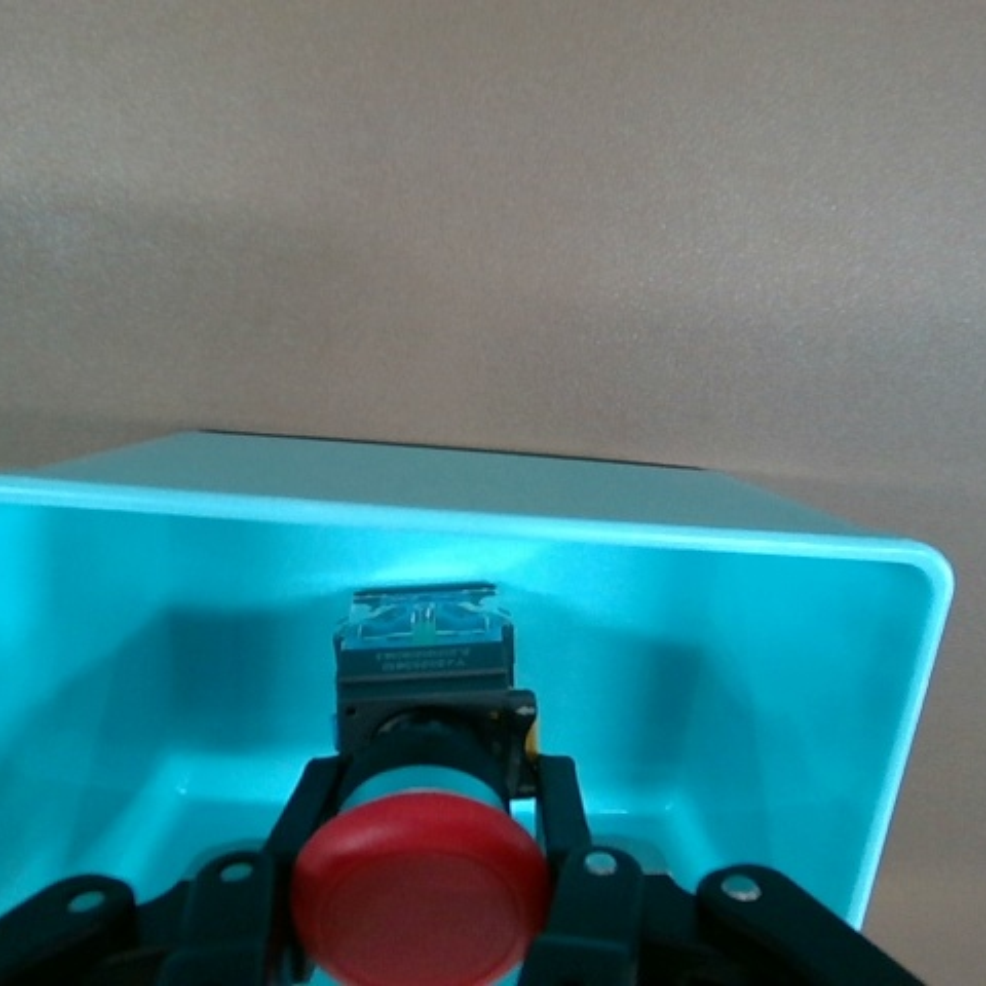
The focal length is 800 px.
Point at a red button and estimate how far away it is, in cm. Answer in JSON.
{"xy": [418, 888], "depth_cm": 10.8}
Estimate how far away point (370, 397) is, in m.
0.17
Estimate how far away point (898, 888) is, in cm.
21.9
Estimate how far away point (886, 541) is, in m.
0.12
